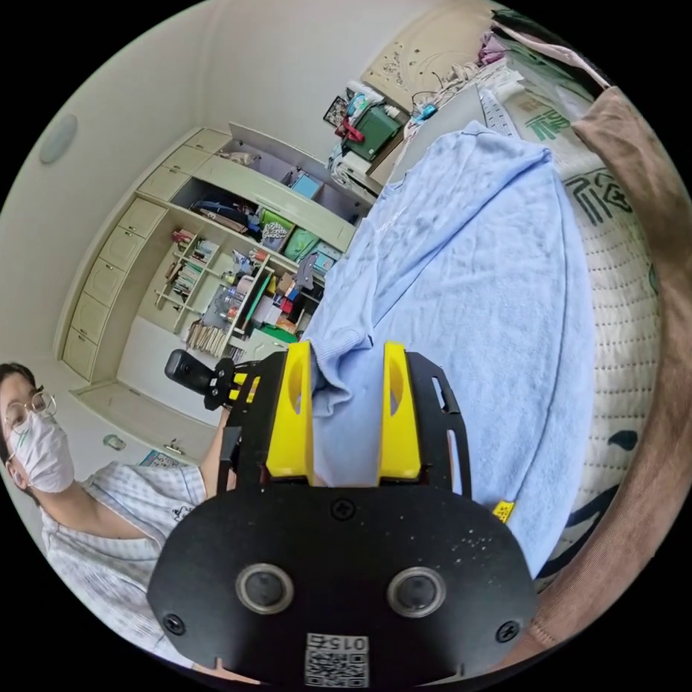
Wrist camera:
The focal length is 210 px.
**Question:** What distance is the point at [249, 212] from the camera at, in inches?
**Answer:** about 85.6 inches

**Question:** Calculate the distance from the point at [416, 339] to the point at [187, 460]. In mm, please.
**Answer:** about 2305 millimetres

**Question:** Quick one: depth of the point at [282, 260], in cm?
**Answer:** about 225.2 centimetres

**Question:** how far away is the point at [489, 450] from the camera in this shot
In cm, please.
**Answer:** about 10.1 centimetres

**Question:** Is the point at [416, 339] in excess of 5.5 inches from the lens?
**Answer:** yep

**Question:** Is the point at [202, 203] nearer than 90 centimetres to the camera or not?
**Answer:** nope

